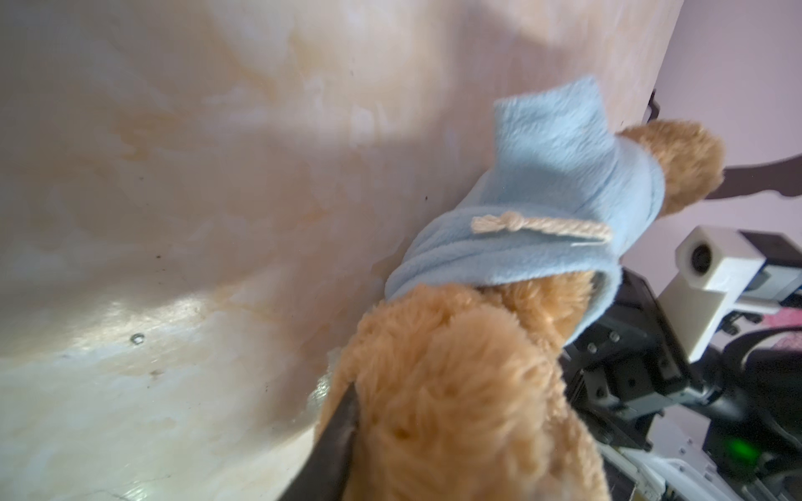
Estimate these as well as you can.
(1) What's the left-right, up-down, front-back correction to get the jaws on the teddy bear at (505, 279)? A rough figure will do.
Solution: 0.04 meters to the right, 0.03 meters up and 0.03 meters forward from the fingertips.
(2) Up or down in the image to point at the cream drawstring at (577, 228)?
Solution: In the picture, up.
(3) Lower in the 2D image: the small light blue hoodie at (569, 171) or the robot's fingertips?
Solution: In the 2D image, the robot's fingertips appear lower than the small light blue hoodie at (569, 171).
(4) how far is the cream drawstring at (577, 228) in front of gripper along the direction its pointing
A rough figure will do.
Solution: I'd say 0.04 meters.
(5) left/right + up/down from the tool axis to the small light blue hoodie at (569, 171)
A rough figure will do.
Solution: Go 0.08 meters to the right and 0.05 meters up.
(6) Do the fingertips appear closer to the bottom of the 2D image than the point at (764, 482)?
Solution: No.
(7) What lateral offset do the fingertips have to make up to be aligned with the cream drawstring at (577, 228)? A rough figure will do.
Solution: Should be 0.07 meters to the right.
